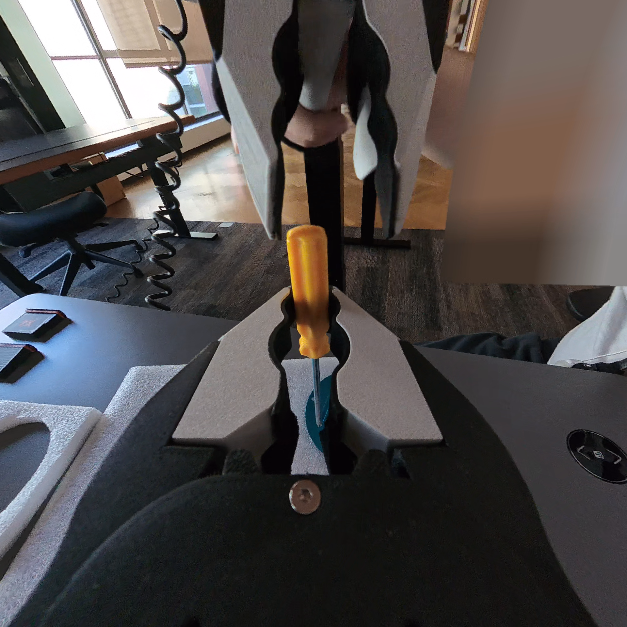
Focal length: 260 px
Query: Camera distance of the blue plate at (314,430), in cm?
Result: Close to 20.8 cm.
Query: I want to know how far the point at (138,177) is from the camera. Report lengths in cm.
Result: 346.2 cm.
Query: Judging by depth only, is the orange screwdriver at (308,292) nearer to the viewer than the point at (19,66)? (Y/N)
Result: Y
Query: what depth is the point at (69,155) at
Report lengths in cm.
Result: It's about 98.1 cm away.
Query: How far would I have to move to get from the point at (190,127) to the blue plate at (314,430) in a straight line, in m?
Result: ~5.416 m
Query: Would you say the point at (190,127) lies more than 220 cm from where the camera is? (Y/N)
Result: Y
